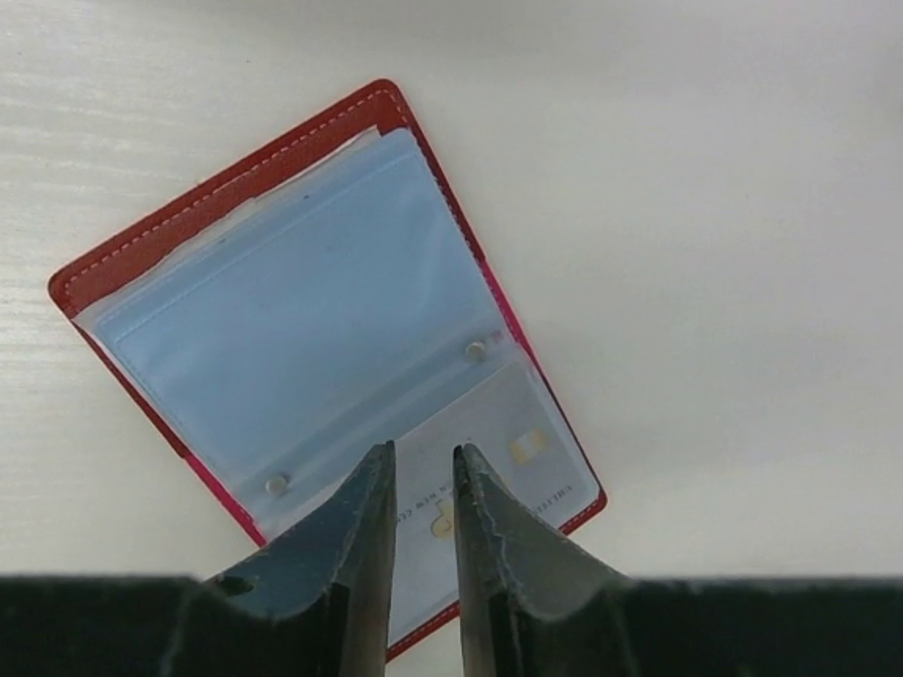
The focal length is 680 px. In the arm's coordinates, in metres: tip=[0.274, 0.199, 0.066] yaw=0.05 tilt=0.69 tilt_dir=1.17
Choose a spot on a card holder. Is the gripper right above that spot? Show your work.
Card holder: pixel (302, 329)
Where the gripper would land: (364, 392)
Offset right in the image ≈ -0.017 m
Offset up in the image ≈ 0.020 m
Image right, in the arm's axes = (cos(yaw), sin(yaw)) = (cos(0.05), sin(0.05)) = (0.999, 0.050)
Image up, in the arm's axes = (-sin(yaw), cos(yaw)) = (-0.050, 0.999)
Move = offset right × image right + offset up × image up = -0.017 × (0.999, 0.050) + 0.020 × (-0.050, 0.999) = (-0.018, 0.019) m
New position = tip + move = (0.274, 0.199) + (-0.018, 0.019) = (0.256, 0.218) m
Length of the move = √((-0.018)² + 0.019²) = 0.026 m
Lined up (within 0.02 m)? 0.026 ≥ 0.02, so no
